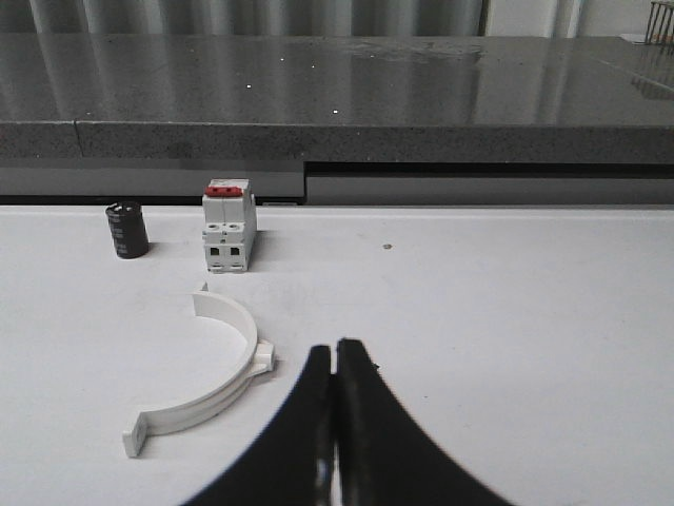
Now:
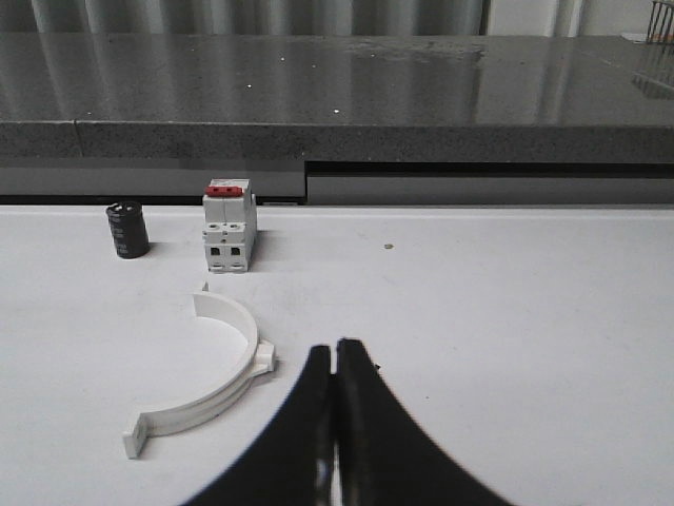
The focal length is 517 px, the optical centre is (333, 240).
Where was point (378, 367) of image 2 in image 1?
[377, 367]
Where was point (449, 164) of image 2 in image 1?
[448, 165]
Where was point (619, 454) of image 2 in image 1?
[618, 453]
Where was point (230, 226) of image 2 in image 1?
[229, 226]
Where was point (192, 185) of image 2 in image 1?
[191, 185]
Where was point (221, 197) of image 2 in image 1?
[221, 197]
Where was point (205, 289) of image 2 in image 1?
[205, 289]
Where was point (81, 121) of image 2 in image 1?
[81, 122]
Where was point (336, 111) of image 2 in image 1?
[335, 111]
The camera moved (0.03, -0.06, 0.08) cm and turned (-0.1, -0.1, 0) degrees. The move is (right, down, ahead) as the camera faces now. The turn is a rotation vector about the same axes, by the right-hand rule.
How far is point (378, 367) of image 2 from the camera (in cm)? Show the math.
In image 1: (377, 367)
Lens distortion: small
Corrected for the turn = (377, 367) rotated by (0.1, 0.1, 0) degrees = (378, 366)
Shift in y = 366 - 367 = -1 px, too small to triangulate
Depth ≈ 36.0 cm
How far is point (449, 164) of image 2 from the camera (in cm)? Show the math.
In image 1: (448, 165)
Lens distortion: small
Corrected for the turn = (448, 165) rotated by (0.1, 0.1, 0) degrees = (449, 164)
Shift in x = 449 - 449 = 0 px, too small to triangulate
Depth ≈ 57.2 cm
